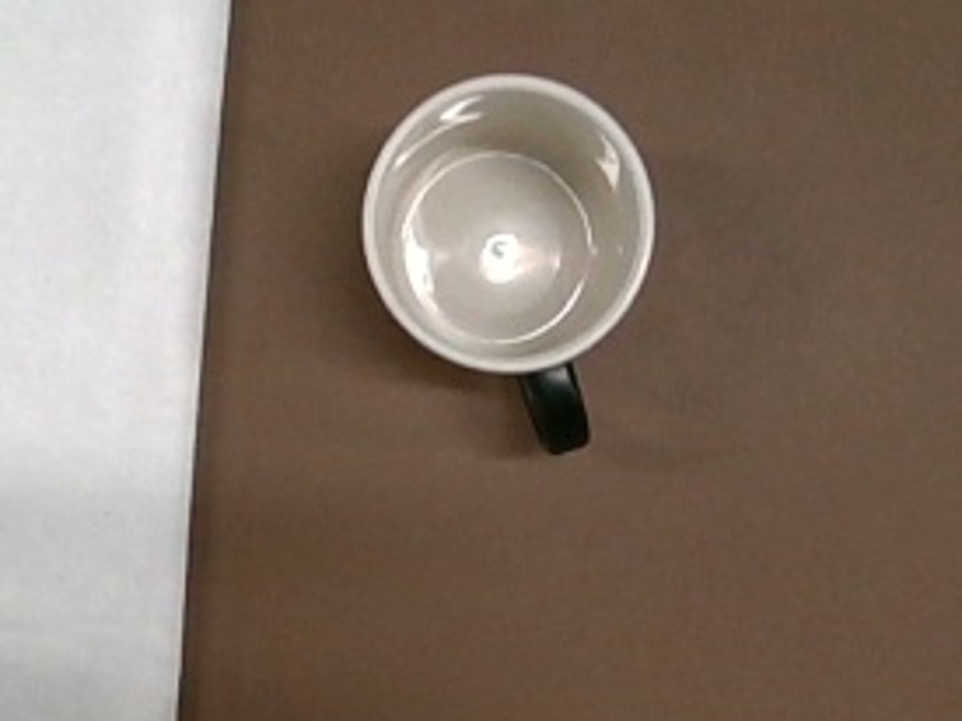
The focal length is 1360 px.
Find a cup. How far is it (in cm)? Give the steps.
Pixel: (505, 204)
Opposite edges: (460, 362), (556, 84)
Span in pixels = sqrt((556 - 460)^2 + (362 - 84)^2) = 294 px
True span: about 10.4 cm
Distance from the camera = focal length * true span / span in pixels = 1360 * 10.4 / 294 = 48.1 cm
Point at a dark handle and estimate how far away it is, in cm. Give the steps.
Pixel: (550, 393)
Opposite edges: (545, 369), (566, 451)
Span in pixels = sqrt((566 - 545)^2 + (451 - 369)^2) = 85 px
True span: about 3.2 cm
Distance from the camera = focal length * true span / span in pixels = 1360 * 3.2 / 85 = 51.2 cm
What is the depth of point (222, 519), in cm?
53.4
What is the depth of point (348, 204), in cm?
51.9
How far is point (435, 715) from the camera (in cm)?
54.1
